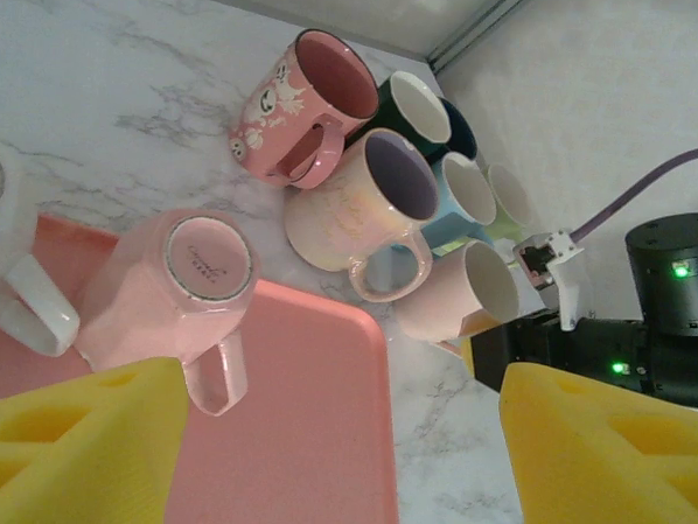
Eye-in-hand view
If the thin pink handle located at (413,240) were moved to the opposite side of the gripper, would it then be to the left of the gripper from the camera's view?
yes
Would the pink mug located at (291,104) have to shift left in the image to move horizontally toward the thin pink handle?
no
